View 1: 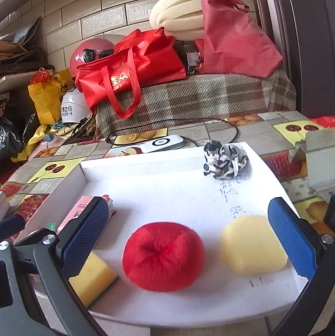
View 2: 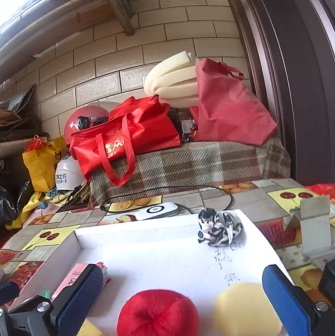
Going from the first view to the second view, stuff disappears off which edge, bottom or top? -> bottom
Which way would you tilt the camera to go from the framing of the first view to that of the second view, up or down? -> up
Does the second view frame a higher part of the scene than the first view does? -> yes
